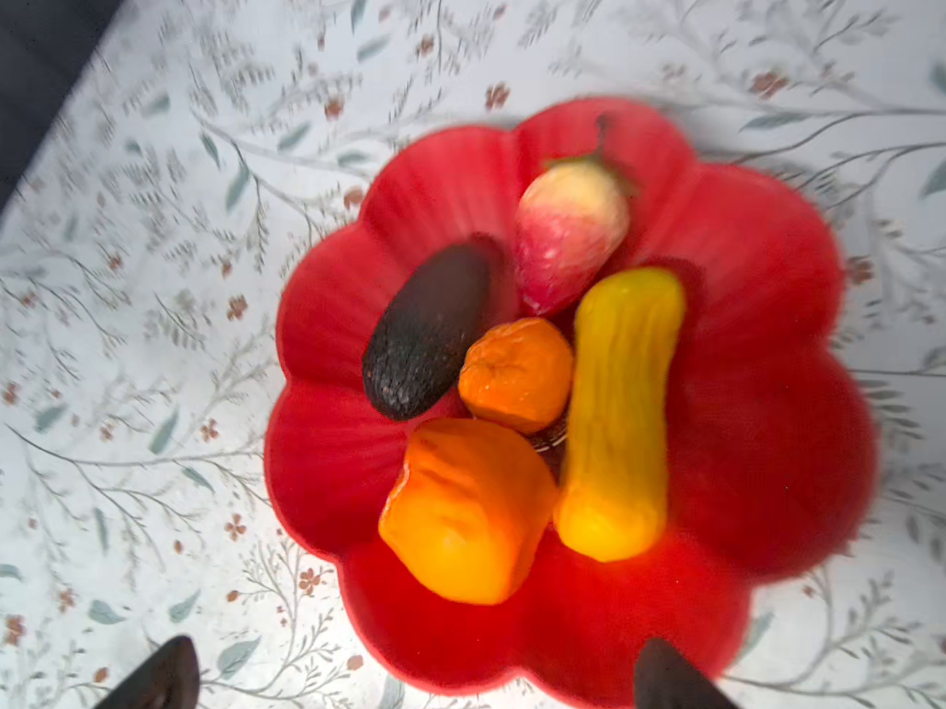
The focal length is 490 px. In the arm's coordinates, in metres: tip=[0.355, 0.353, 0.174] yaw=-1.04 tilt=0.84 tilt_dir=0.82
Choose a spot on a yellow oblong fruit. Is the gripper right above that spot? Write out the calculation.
Yellow oblong fruit: pixel (613, 490)
Where the gripper would land: (504, 607)
Error right in the image ≈ 0.049 m
Error up in the image ≈ 0.042 m
Image right, in the arm's axes = (cos(yaw), sin(yaw)) = (cos(-1.04), sin(-1.04)) = (0.506, -0.862)
Image up, in the arm's axes = (-sin(yaw), cos(yaw)) = (0.862, 0.506)
Move = error right * image right + error up * image up = 0.049 * (0.506, -0.862) + 0.042 * (0.862, 0.506) = (0.061, -0.021) m
Target = tip + move = (0.355, 0.353) + (0.061, -0.021) = (0.416, 0.332) m
Length of the move = sqrt(0.061^2 + (-0.021)^2) = 0.065 m
Lined up (within 0.02 m)? 0.065 >= 0.02, so no
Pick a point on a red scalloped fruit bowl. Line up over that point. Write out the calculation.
Red scalloped fruit bowl: pixel (772, 454)
Where the gripper would land: (504, 607)
Error right in the image ≈ 0.109 m
Error up in the image ≈ 0.054 m
Image right, in the arm's axes = (cos(yaw), sin(yaw)) = (cos(-1.04), sin(-1.04)) = (0.506, -0.862)
Image up, in the arm's axes = (-sin(yaw), cos(yaw)) = (0.862, 0.506)
Move = error right * image right + error up * image up = 0.109 * (0.506, -0.862) + 0.054 * (0.862, 0.506) = (0.102, -0.067) m
Target = tip + move = (0.355, 0.353) + (0.102, -0.067) = (0.457, 0.286) m
Length of the move = sqrt(0.102^2 + (-0.067)^2) = 0.122 m
Lined up before moving (within 0.02 m)? 0.122 >= 0.02, so no
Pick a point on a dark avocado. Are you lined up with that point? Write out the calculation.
Dark avocado: pixel (431, 324)
Where the gripper would land: (504, 607)
Error right in the image ≈ -0.023 m
Error up in the image ≈ 0.118 m
Image right, in the arm's axes = (cos(yaw), sin(yaw)) = (cos(-1.04), sin(-1.04)) = (0.506, -0.862)
Image up, in the arm's axes = (-sin(yaw), cos(yaw)) = (0.862, 0.506)
Move = error right * image right + error up * image up = -0.023 * (0.506, -0.862) + 0.118 * (0.862, 0.506) = (0.090, 0.080) m
Target = tip + move = (0.355, 0.353) + (0.090, 0.080) = (0.445, 0.433) m
Length of the move = sqrt(0.090^2 + 0.080^2) = 0.120 m
Lined up (within 0.02 m)? 0.120 >= 0.02, so no
